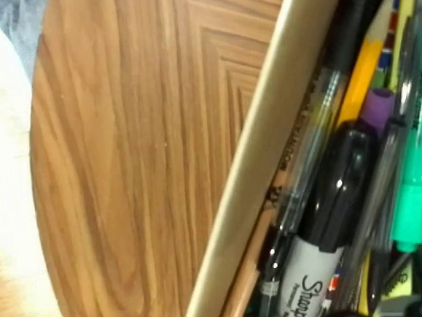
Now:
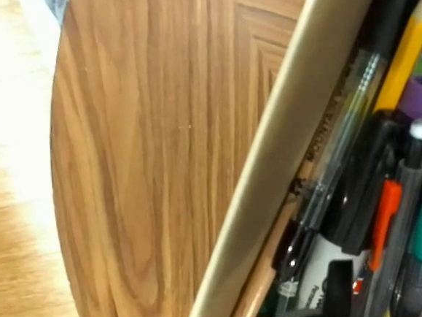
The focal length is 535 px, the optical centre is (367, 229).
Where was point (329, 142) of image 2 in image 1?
[299, 152]
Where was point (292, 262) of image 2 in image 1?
[275, 264]
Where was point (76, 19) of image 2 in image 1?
[50, 49]
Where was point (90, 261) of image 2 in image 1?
[76, 279]
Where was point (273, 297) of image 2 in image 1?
[257, 297]
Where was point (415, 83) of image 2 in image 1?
[373, 95]
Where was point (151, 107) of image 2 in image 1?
[128, 129]
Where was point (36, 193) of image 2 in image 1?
out of view
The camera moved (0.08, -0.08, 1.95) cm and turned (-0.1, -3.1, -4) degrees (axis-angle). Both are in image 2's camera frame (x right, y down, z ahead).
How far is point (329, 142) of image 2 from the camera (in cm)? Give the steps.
Same point in image 1: (299, 152)
Lens distortion: small
Corrected for the turn = (299, 152) rotated by (0.1, 3.1, 4) degrees = (334, 148)
Parallax in y = 148 - 142 = 6 px, too small to triangulate
Depth ~ 17.7 cm
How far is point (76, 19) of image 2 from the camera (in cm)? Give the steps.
Same point in image 1: (50, 49)
Lens distortion: small
Corrected for the turn = (50, 49) rotated by (0.1, 3.1, 4) degrees = (101, 33)
Parallax in x = 101 - 76 = 25 px
Pixels from centre = 101 - 367 = -266 px
Depth = (focal length * move right - pixels from centre * move ahead) / parallax = (535 * 0.08 - (-266) * 1.95) / 25 = (42.8 - (-518.7)) / 25 = 561.5 / 25 = 22.5 cm
